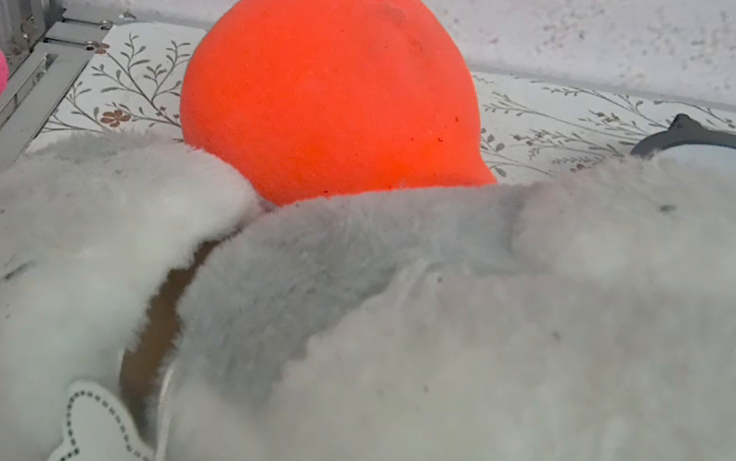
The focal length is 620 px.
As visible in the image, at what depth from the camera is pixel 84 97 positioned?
32.7 cm

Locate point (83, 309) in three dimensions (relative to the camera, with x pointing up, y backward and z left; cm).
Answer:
(-1.6, -12.7, 6.2)

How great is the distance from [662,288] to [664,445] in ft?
0.095

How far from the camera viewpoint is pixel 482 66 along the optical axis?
44.6cm

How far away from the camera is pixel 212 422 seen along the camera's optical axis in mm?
118

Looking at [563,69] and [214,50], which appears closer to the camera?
[214,50]

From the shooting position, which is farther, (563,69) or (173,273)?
(563,69)

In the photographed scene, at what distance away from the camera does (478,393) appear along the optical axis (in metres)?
0.106

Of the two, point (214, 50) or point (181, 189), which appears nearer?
point (181, 189)

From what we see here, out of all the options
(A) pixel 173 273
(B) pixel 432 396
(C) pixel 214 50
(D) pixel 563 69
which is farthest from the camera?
(D) pixel 563 69

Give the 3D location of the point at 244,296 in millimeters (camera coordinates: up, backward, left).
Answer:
(-13, -128, 27)

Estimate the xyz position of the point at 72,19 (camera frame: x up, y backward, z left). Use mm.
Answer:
(145, -419, 217)

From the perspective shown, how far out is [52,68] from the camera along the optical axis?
36.3cm

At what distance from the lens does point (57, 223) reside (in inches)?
5.36

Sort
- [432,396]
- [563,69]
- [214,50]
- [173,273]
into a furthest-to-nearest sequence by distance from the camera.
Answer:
[563,69] → [214,50] → [173,273] → [432,396]

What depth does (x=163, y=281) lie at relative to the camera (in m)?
0.134

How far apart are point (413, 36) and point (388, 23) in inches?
0.42

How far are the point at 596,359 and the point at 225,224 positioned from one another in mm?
82

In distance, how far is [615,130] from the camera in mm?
382

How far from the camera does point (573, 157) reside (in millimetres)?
361

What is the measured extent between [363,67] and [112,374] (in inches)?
5.59

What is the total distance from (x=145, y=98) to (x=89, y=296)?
235 millimetres

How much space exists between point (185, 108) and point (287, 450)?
0.549ft
